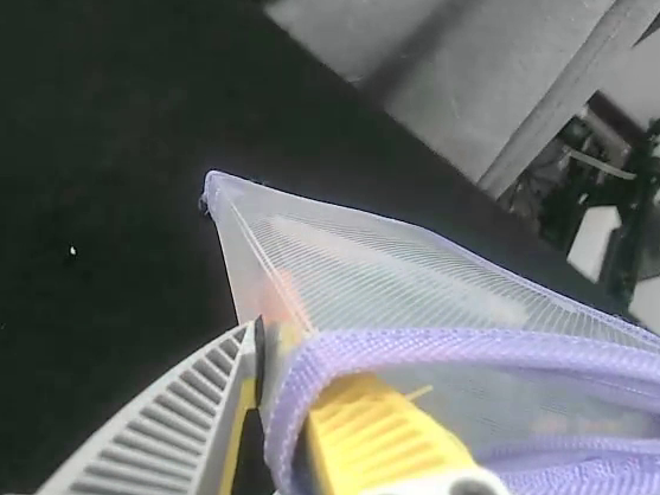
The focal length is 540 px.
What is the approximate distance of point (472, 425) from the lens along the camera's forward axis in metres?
0.141

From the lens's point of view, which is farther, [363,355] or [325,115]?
[325,115]

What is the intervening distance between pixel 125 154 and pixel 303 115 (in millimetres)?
137

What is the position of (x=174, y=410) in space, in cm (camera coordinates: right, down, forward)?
(-2.8, 2.9, 9.6)

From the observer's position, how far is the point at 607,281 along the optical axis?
122.2 centimetres

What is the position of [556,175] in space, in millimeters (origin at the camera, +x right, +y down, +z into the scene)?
(629, -199, 1507)

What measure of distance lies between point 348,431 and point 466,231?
363mm

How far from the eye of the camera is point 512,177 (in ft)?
2.413

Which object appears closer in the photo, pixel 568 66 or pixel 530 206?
pixel 568 66

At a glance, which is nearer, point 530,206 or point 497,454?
point 497,454

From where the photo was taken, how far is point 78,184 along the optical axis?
341 millimetres

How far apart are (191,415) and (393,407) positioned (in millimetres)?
36

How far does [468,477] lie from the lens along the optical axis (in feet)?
0.251

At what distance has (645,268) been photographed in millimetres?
1247

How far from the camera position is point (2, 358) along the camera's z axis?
0.974 feet

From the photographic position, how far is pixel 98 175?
13.68 inches

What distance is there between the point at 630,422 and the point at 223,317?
0.832 feet

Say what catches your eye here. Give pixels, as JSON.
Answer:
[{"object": "purple mesh pouch", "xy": [434, 312]}]
